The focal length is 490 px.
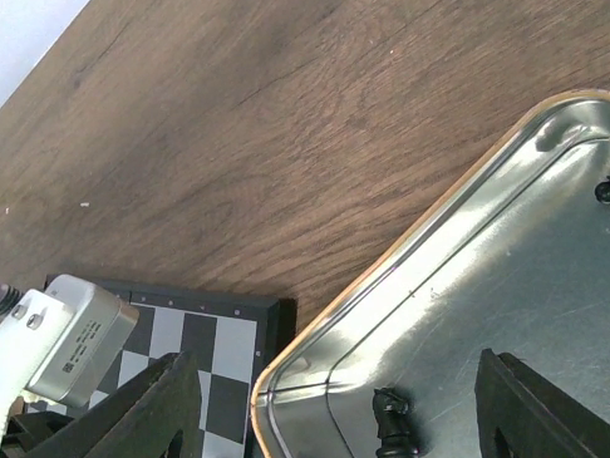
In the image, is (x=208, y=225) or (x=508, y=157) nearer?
(x=508, y=157)

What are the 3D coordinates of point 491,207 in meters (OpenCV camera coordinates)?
(0.078, -0.009, 0.200)

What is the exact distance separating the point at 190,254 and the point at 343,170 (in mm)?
135

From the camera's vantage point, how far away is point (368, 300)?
0.203 m

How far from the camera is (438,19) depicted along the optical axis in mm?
243

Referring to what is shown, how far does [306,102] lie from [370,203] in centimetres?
8.3

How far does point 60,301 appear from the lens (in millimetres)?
184

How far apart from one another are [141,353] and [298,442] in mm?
160

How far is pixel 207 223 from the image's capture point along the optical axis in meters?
0.338

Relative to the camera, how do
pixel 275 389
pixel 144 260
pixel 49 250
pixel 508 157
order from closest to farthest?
pixel 508 157 < pixel 275 389 < pixel 144 260 < pixel 49 250

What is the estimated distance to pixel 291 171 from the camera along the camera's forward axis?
294 mm

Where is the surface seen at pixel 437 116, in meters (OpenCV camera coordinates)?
(0.065, -0.056, 0.236)

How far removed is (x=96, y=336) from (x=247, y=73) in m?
0.212

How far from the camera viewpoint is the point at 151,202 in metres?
0.386

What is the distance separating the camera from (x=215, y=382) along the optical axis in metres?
0.285

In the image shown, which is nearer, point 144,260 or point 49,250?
point 144,260

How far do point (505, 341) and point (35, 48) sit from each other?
2.120ft

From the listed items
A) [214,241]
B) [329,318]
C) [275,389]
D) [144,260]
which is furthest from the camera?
[144,260]

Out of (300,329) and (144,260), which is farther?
(144,260)

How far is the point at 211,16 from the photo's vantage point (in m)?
0.373

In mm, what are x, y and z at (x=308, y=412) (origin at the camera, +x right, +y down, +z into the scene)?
(2, 86, 233)

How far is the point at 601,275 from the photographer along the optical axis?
178mm
